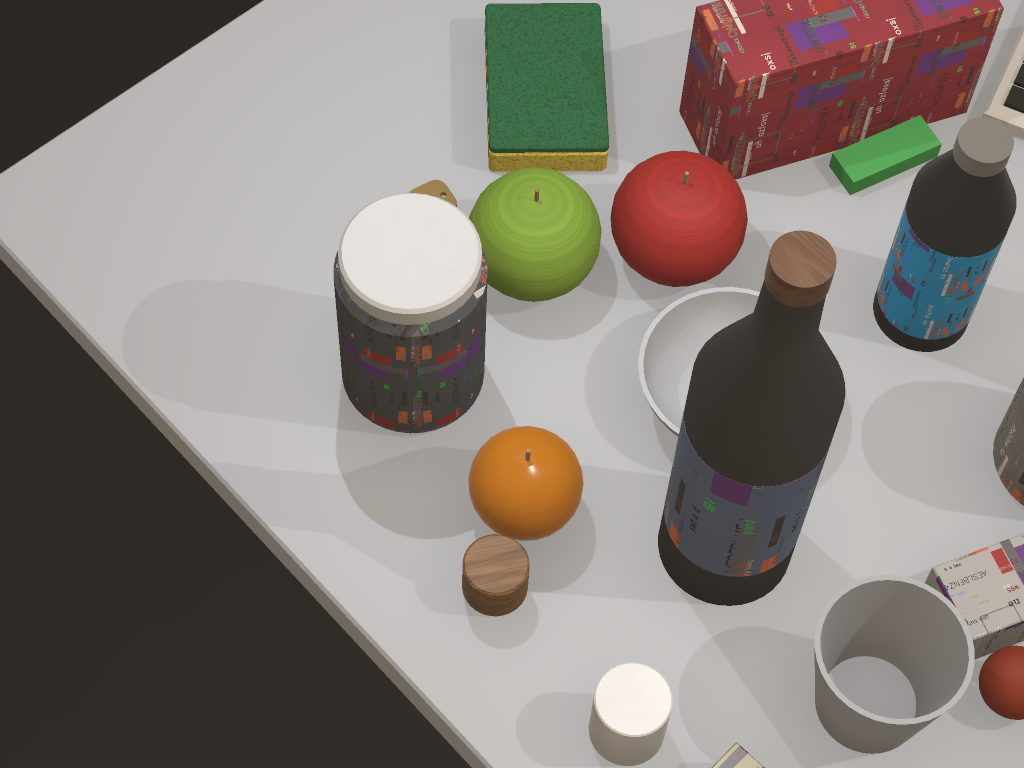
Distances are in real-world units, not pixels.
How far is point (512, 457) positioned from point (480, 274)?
0.103 m

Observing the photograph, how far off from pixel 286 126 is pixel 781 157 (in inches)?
12.26

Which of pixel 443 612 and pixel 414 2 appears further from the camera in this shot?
pixel 414 2

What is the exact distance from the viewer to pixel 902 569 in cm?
119.7

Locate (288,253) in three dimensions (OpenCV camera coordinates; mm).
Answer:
(-136, -79, 1288)

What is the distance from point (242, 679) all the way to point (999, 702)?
0.965 m

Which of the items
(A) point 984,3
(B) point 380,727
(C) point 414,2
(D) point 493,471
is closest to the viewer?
(D) point 493,471

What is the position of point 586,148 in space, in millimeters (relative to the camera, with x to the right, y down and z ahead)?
(46, -145, 1300)

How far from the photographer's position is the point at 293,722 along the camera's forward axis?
192.6cm

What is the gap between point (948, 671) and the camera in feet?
3.649

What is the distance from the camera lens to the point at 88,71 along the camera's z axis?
7.470ft

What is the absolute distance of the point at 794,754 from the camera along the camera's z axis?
1142 mm

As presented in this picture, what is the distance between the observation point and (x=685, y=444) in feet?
3.520

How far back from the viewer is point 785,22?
4.106 ft

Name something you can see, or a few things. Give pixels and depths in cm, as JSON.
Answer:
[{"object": "bottle", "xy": [948, 240], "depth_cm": 116.4}, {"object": "jar", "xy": [411, 312], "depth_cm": 111.3}]

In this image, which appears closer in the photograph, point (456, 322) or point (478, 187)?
point (456, 322)

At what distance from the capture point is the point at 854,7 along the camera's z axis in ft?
4.129

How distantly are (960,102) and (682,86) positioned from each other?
17.6 centimetres
